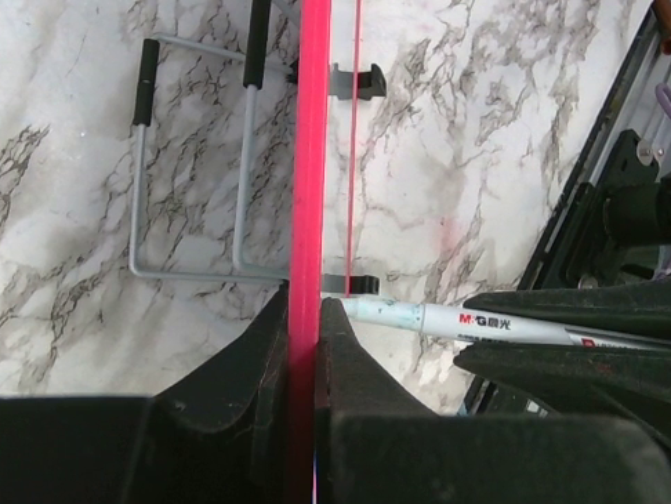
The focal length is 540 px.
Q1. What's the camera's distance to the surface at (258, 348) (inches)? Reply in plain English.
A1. The z-distance from the camera to the surface at (258, 348) is 4.1 inches.

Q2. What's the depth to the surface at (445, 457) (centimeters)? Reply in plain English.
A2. From the lens, the surface at (445, 457) is about 3.4 centimeters away.

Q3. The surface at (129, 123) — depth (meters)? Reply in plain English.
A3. The camera is separated from the surface at (129, 123) by 0.330 meters.

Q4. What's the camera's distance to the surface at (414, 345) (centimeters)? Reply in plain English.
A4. The estimated depth of the surface at (414, 345) from the camera is 44.2 centimeters.

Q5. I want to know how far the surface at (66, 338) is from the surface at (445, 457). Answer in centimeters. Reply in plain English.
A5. The straight-line distance between the surface at (66, 338) and the surface at (445, 457) is 32.4 centimeters.

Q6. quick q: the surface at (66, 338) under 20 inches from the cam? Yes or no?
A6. Yes

